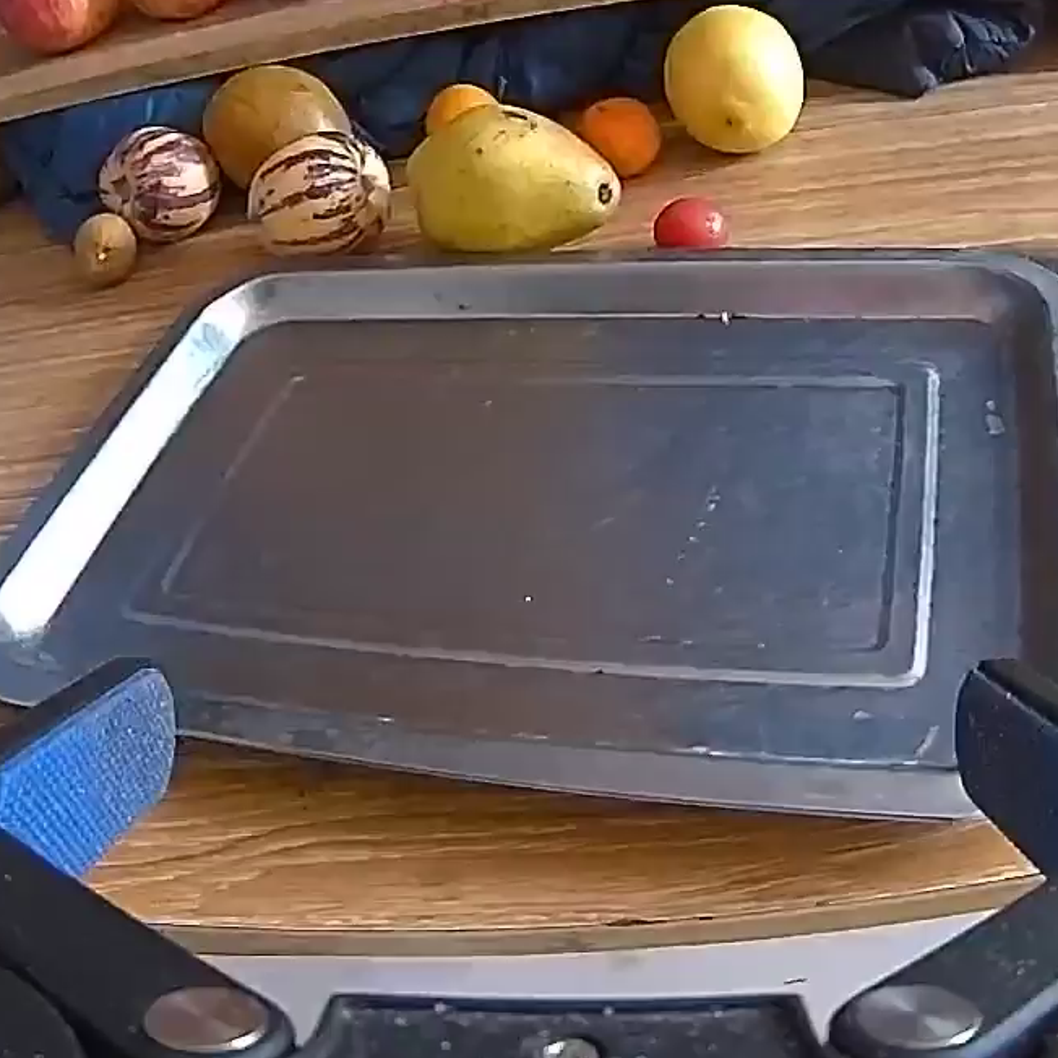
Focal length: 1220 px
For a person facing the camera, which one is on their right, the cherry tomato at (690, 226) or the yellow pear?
The yellow pear

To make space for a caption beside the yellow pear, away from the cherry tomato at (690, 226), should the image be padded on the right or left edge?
Left

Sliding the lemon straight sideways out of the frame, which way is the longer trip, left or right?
Left

